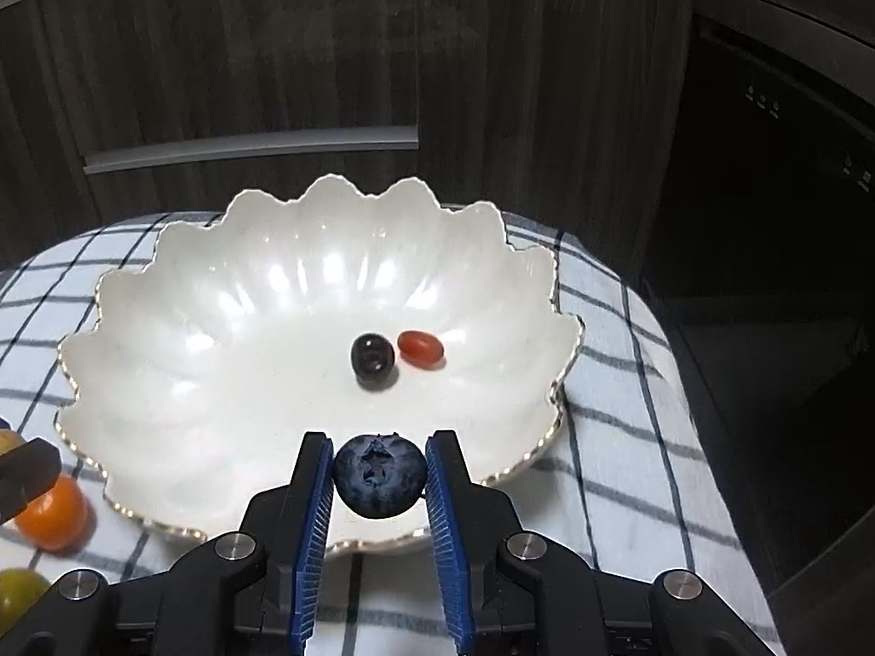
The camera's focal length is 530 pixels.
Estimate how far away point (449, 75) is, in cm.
69.7
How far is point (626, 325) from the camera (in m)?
0.332
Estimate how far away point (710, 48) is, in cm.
53.1
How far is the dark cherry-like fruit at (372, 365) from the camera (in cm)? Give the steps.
Physical span ≈ 3.1 cm
Endpoints: (372, 333), (372, 387)
Span in the image = 387 − 333 = 54 px
Distance = focal length × physical span / span in the image = 530 × 3.1 / 54 = 30.4 cm
